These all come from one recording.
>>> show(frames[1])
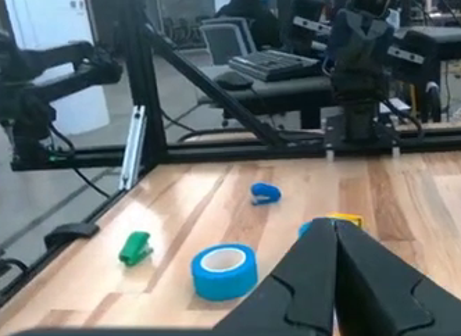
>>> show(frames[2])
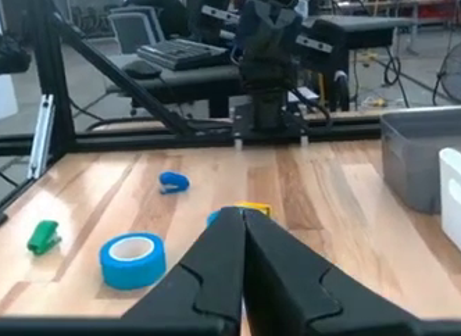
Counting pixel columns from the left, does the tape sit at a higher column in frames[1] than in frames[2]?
yes
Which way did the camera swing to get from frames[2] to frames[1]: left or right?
left
